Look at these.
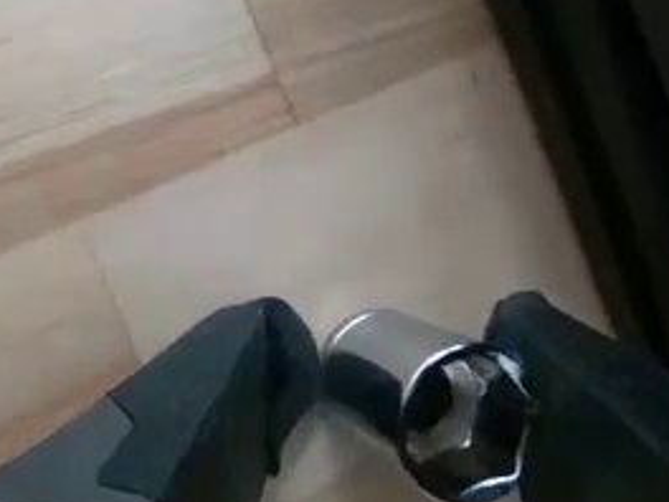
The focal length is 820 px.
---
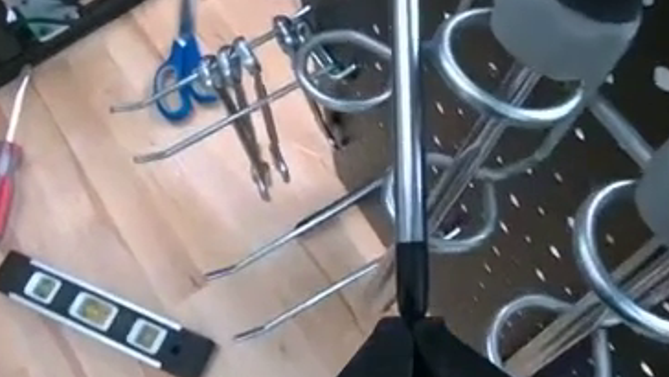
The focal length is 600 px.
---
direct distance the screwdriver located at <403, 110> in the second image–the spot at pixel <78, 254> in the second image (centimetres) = 53
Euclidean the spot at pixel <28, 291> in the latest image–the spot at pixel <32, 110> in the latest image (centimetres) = 21
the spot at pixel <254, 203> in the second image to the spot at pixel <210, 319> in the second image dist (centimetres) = 12
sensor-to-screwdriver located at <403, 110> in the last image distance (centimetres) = 11
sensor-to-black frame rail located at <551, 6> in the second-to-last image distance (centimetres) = 10
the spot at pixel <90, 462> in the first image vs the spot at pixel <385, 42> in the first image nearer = spot at pixel <90, 462> in the first image
